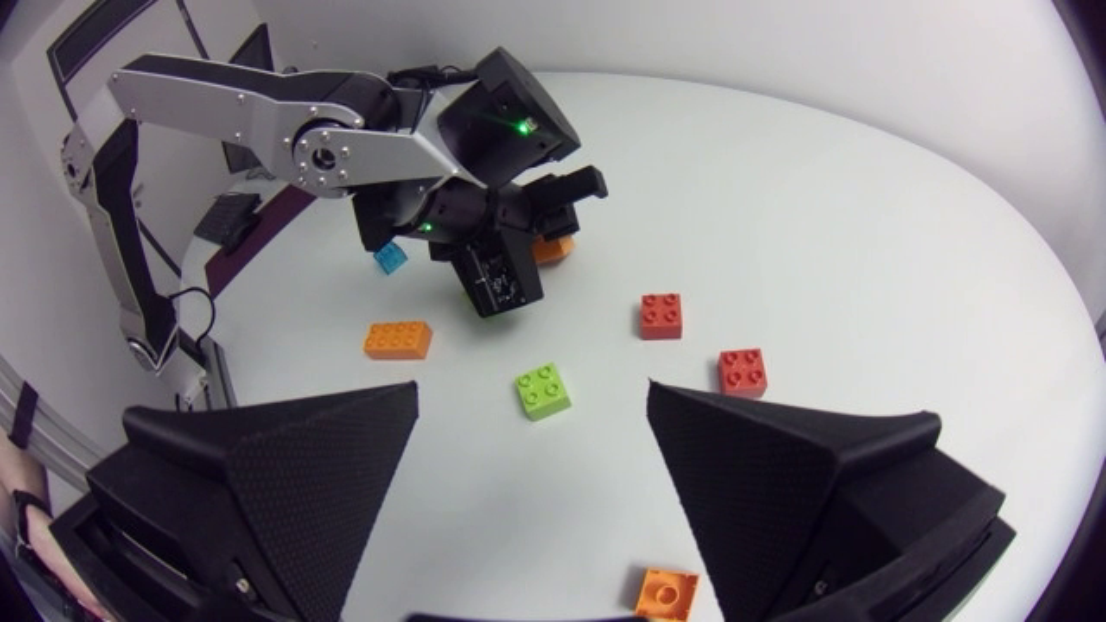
**Question:** How far apart, point to point, are the green brick at (540, 386) and the square orange brick at (666, 596), in inches?
**Answer:** ~6.7 inches

**Question:** Teleop here, how wide is the green brick at (540, 386) so I can set the jaws, in inches?
**Answer:** ~1.2 inches

**Question:** What's the range from the camera to the square orange brick at (666, 596), in inches?
**Answer:** ~6.4 inches

**Question:** Need depth of the small orange brick at (398, 339) from the camera. (Unit: inches)
**Answer:** ~13.4 inches

